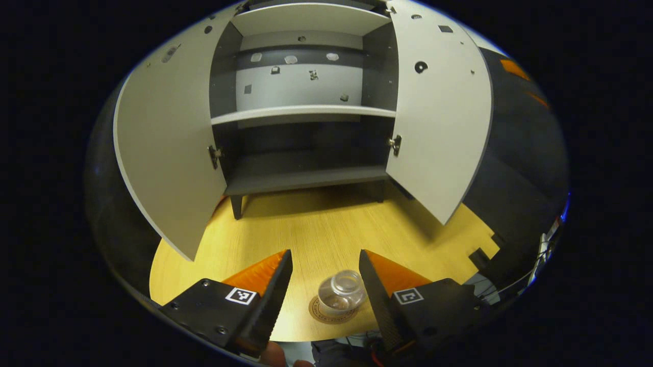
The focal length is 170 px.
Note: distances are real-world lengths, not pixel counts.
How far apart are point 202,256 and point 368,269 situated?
0.428 m

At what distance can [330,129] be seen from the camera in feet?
1.992

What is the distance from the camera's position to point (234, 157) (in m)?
0.467

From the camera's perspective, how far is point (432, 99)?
229 millimetres

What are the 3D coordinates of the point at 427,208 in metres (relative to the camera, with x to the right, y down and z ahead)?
(0.215, 0.055, 0.299)

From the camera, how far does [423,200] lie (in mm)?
310

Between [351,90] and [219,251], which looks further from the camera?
[351,90]

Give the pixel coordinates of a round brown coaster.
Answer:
(324, 316)

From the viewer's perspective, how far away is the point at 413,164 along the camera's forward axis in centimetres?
33.1

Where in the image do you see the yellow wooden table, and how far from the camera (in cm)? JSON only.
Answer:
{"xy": [316, 234], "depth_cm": 40.1}

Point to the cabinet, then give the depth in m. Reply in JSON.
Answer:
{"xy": [306, 110], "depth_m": 0.308}

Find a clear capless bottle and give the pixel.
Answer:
[341, 291]

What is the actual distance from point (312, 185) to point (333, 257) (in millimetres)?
202

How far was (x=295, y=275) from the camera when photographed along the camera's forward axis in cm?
29.7

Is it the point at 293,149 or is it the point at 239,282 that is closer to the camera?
the point at 239,282

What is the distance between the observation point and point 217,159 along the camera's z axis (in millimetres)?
303

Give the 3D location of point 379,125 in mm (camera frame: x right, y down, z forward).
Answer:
(166, -216, 460)

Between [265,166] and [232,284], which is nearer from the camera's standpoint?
[232,284]

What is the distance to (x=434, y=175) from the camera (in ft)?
0.900

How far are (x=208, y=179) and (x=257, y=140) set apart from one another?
1.144 ft
